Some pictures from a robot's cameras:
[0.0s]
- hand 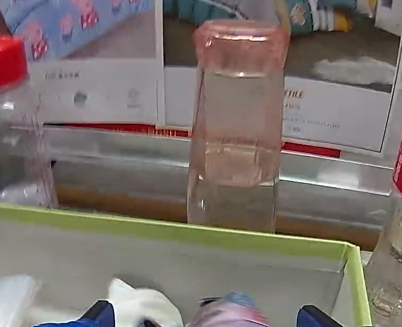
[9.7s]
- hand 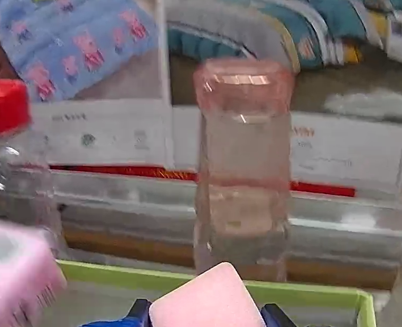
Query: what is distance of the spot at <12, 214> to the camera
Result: 263 millimetres
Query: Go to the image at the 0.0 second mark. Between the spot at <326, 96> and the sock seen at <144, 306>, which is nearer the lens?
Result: the sock seen at <144, 306>
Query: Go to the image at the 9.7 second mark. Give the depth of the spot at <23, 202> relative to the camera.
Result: 262 millimetres
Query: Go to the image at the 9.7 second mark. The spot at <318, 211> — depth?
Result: 262 millimetres
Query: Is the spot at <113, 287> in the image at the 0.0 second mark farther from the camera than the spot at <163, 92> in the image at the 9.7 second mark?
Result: nope
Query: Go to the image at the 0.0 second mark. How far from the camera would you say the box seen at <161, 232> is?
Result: 222 millimetres
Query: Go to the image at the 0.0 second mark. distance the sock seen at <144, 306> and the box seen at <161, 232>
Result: 46 millimetres
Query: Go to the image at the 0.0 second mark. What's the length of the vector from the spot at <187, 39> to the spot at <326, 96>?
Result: 123 millimetres
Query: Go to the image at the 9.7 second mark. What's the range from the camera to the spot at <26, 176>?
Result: 260 millimetres
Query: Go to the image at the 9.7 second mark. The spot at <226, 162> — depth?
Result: 206 millimetres
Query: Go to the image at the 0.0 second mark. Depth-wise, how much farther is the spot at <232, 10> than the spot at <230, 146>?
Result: 74 millimetres
